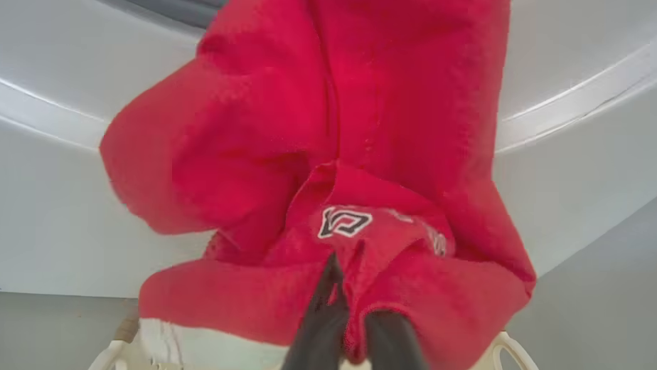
Query: Judge whether the point at 84,20 lies more than 80 mm away from the camera.
Result: Yes
Query: For this image, determine the depth of the point at 53,314. I need it in millimeters.
Result: 332 mm
Query: What's the camera depth reading for the point at 101,121? I need it in millimeters.
Result: 214 mm
Query: Taking the point at 87,105 as the reference, how far behind it is the point at 28,329 in depth? I need it in millimeters.
Result: 112 mm
